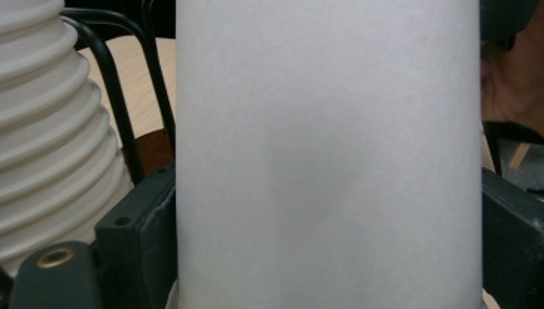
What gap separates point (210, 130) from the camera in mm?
61

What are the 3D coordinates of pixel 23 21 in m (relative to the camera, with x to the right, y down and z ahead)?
(-0.076, -0.041, 0.102)

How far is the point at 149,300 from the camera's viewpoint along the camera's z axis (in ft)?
0.22

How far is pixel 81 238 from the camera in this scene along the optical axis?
13.8 cm

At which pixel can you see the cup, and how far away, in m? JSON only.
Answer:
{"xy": [327, 157], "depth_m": 0.054}

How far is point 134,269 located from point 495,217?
0.08 metres

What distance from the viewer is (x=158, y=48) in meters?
0.55

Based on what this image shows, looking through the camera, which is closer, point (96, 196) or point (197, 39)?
point (197, 39)

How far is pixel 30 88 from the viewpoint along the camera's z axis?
4.25 inches

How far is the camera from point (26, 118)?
0.11 m

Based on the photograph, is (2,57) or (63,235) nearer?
(2,57)

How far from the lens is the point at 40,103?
4.34 inches

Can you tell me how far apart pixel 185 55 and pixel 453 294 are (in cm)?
7.0

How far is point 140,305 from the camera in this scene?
6.7cm

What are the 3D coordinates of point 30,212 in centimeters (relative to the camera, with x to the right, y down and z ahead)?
(-8.7, 2.1, 11.9)

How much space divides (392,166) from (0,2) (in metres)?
0.12

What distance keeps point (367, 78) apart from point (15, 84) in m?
0.11

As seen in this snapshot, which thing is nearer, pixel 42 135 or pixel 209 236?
pixel 209 236
